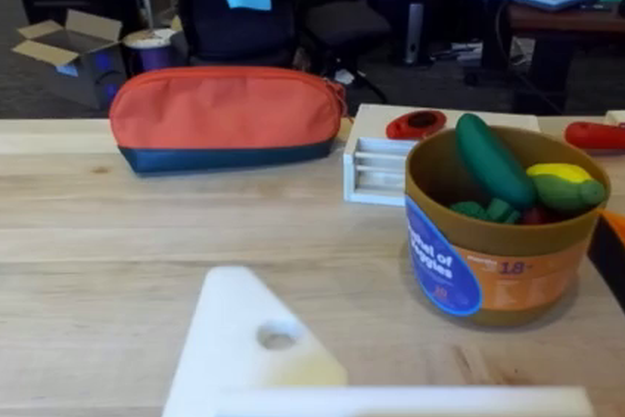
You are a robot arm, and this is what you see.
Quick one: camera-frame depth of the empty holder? 515 mm
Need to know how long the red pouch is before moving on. 239 mm
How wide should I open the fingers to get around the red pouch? 104 mm
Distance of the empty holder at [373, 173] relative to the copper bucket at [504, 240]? 206 mm
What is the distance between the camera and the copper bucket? 328 mm
